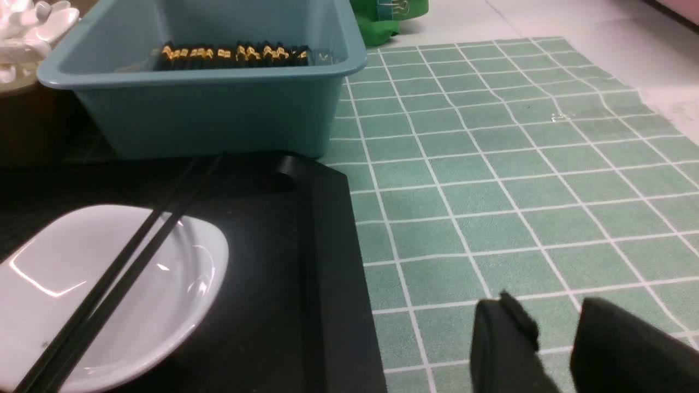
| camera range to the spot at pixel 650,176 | 39 cm |
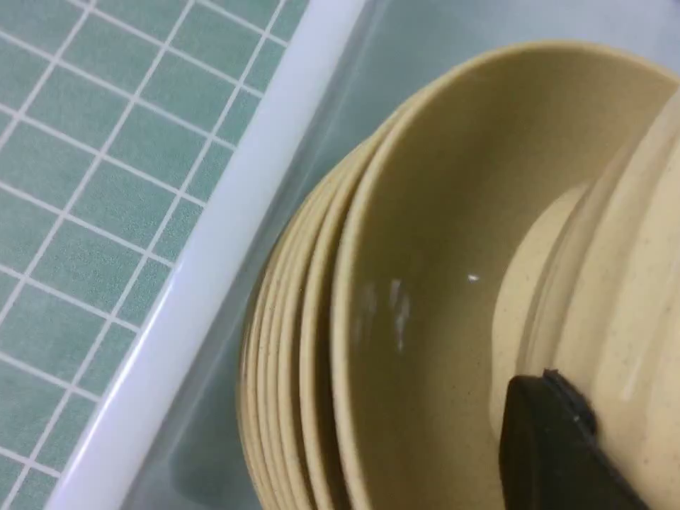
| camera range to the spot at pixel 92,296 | 34 cm |
